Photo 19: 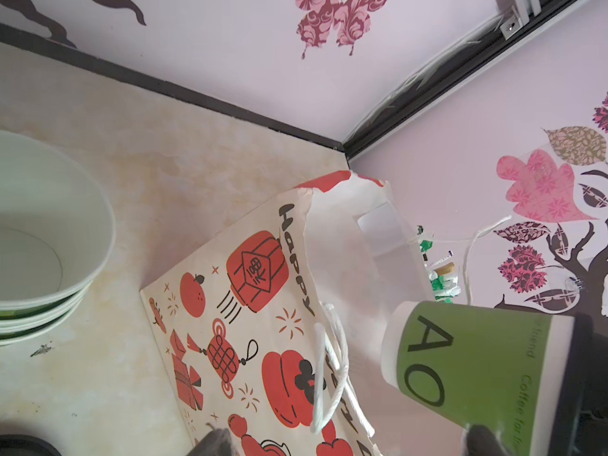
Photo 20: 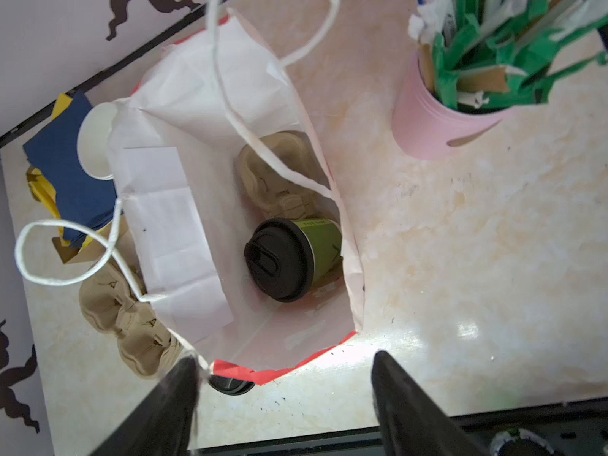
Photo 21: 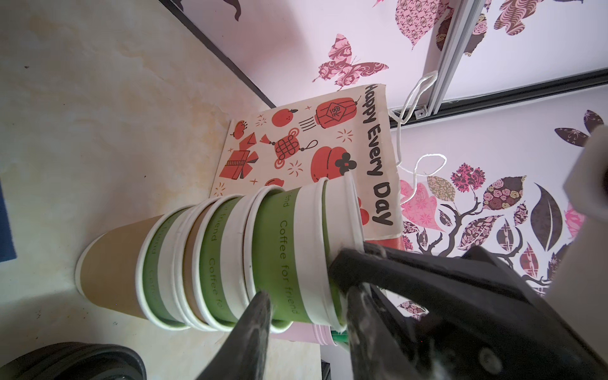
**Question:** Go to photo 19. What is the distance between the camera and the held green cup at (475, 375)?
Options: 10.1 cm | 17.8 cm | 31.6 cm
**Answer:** 17.8 cm

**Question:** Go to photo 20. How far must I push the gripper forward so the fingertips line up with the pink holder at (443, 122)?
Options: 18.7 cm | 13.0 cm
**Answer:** 18.7 cm

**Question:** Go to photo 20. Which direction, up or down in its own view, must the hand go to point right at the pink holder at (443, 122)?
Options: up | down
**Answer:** up

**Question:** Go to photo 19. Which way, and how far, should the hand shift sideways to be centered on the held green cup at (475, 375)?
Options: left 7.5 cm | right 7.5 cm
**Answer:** right 7.5 cm

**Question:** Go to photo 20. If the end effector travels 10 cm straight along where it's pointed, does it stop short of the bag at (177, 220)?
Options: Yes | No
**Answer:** Yes

